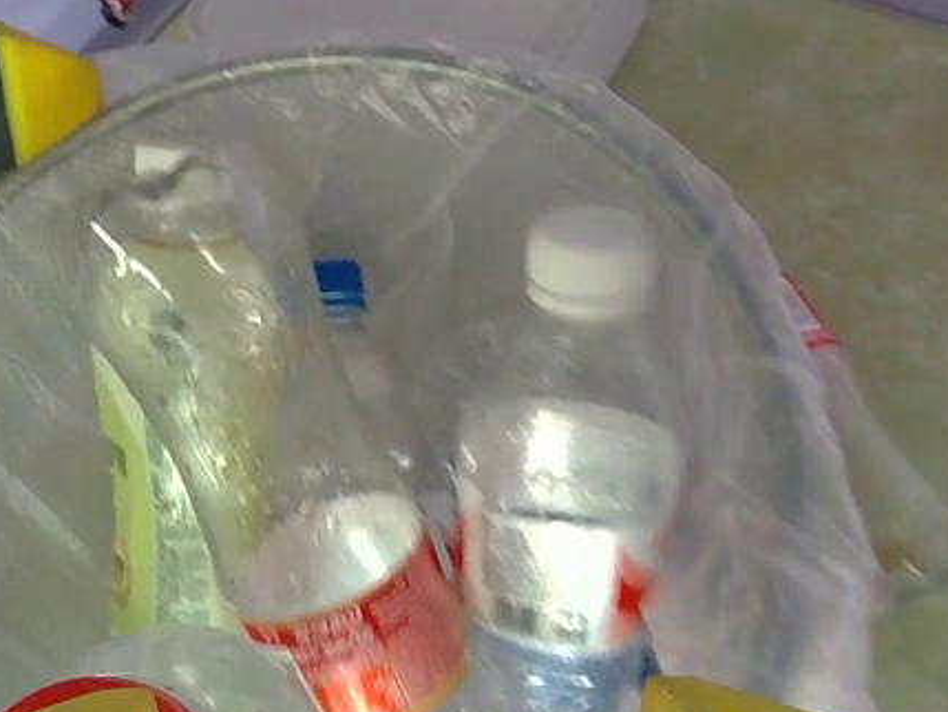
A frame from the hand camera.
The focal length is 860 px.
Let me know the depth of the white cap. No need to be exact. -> Depth: 196 mm.
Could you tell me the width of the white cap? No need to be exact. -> About 30 mm, judging by the image.
